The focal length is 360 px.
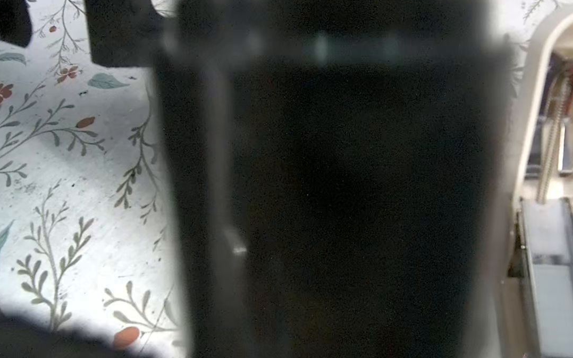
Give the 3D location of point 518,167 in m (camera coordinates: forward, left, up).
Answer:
(0.108, -0.075, 0.004)

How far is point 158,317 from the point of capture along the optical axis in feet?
0.491

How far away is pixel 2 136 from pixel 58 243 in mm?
98

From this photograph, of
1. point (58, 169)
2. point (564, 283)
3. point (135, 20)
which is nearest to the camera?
point (564, 283)

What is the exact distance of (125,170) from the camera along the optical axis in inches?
7.94

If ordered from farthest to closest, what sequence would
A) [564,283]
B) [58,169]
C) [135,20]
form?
[58,169], [135,20], [564,283]

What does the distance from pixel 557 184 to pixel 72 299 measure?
0.644 ft

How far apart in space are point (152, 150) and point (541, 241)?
186 mm

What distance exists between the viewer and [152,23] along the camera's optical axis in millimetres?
128

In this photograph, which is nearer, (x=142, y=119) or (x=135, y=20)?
(x=135, y=20)

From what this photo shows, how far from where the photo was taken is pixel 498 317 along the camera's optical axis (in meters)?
0.114

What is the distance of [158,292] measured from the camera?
156 millimetres

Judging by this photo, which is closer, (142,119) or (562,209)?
(562,209)

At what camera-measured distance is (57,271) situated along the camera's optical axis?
175 mm

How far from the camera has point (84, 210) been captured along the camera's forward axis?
7.57 inches

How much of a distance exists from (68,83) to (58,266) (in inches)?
5.14

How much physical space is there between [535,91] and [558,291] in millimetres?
58

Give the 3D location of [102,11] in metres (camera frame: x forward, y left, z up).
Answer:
(0.120, 0.054, 0.046)

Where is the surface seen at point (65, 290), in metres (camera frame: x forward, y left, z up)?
(0.168, 0.095, -0.047)

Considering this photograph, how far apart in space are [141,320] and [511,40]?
224 millimetres

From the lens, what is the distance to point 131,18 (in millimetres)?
121

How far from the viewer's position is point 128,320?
0.152m

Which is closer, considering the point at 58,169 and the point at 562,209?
the point at 562,209
